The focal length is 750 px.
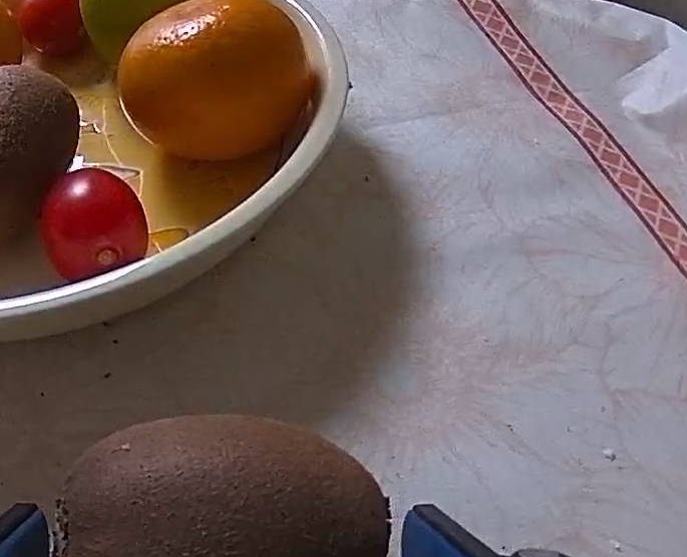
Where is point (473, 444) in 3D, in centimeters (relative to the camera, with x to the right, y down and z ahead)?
(3.3, 4.0, 18.0)

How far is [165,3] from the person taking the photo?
236 millimetres

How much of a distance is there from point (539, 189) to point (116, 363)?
0.481 feet

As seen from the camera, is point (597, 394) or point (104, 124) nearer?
point (597, 394)

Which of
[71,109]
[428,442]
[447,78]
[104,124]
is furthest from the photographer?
[447,78]

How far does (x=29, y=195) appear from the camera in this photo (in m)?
0.189

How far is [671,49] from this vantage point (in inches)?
11.02

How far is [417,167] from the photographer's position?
24.8cm

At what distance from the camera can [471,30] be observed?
0.307 m

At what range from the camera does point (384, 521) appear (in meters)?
0.126

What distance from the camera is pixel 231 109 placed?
0.207 meters

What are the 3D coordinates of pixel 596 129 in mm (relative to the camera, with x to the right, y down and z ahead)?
(97, -57, 271)

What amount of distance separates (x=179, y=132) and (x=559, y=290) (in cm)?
12.0

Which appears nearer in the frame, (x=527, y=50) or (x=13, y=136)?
(x=13, y=136)

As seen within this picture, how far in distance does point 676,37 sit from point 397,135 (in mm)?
135

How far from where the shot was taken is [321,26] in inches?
9.43

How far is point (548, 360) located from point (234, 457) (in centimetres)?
10.8
